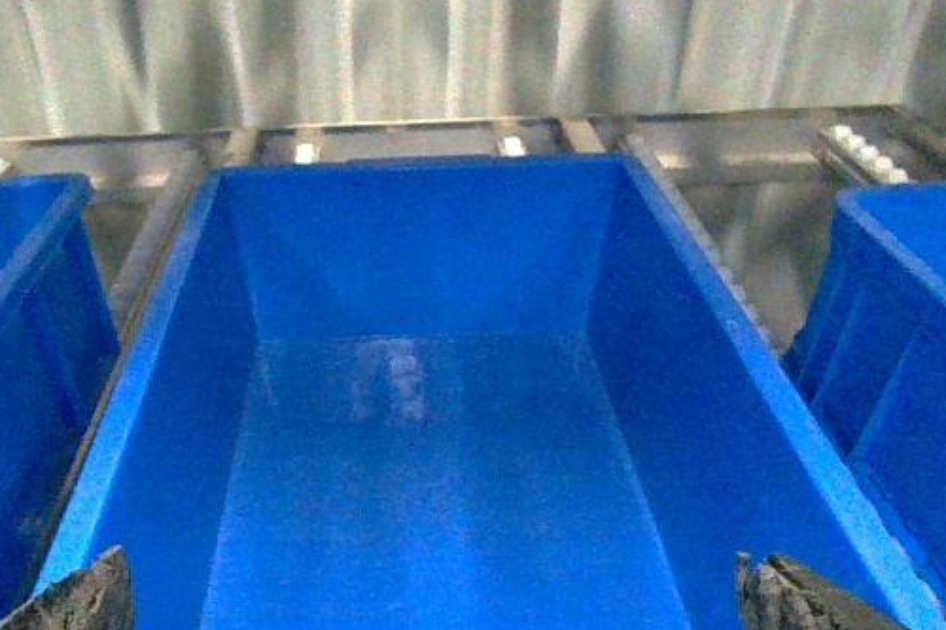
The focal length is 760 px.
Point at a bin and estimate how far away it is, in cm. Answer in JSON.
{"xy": [451, 436], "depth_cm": 62.5}
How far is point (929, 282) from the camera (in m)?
0.457
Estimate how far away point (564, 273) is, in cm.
69.4
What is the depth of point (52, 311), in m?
0.567
